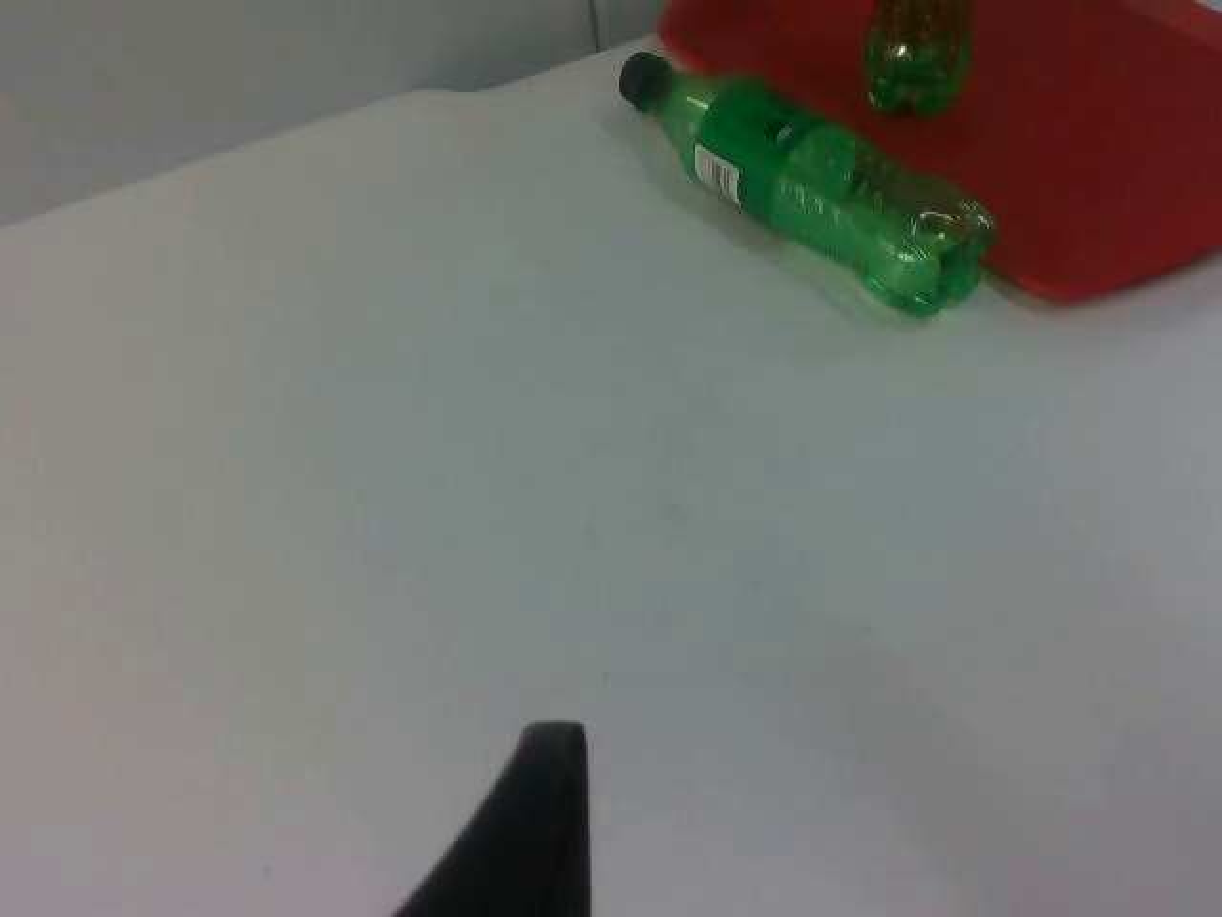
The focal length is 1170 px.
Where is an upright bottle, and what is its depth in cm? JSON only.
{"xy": [913, 54], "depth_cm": 64.7}
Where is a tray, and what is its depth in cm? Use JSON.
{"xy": [1110, 174], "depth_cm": 62.5}
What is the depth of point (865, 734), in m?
0.428
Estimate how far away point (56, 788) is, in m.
0.442
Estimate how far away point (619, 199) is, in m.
0.654
